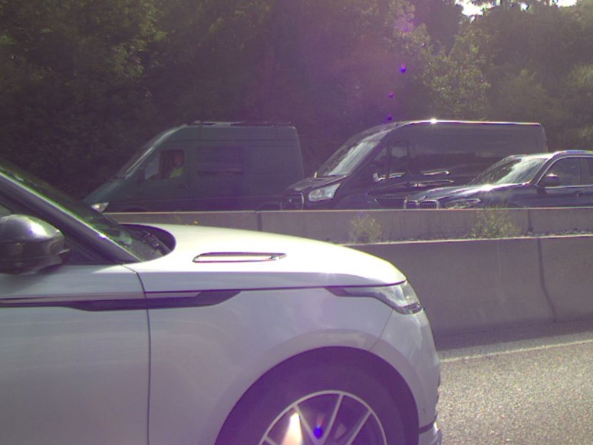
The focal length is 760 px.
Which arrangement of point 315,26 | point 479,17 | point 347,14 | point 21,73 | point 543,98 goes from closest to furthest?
point 21,73 → point 347,14 → point 315,26 → point 543,98 → point 479,17

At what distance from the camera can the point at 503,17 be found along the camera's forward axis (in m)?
69.5

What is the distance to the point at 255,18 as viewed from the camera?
4244cm

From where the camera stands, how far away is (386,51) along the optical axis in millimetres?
44759

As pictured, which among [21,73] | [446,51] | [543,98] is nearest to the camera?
[21,73]

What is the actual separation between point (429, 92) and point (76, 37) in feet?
73.8

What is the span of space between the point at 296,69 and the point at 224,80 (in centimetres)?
410

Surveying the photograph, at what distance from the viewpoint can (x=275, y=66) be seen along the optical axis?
44.2 metres

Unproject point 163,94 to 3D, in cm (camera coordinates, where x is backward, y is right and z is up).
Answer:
(-4278, -734, 689)

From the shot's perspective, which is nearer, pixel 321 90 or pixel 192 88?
pixel 192 88

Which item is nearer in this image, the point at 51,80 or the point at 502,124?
the point at 51,80

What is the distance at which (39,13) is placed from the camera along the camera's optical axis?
145 ft

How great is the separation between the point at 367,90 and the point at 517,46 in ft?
88.4

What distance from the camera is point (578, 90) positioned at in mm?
61023

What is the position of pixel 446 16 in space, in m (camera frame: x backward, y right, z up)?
(-71.11, 14.51, 19.22)

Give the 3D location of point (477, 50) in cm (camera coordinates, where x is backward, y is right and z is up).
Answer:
(-6739, 1669, 1520)

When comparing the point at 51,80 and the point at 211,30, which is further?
the point at 211,30

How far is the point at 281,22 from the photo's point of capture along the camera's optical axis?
148 ft

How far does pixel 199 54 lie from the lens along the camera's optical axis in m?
41.2

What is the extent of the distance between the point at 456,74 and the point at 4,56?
31455mm

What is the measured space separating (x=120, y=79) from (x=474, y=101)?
29376 millimetres

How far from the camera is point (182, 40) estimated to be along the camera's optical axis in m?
37.5

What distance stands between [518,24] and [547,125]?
16766mm
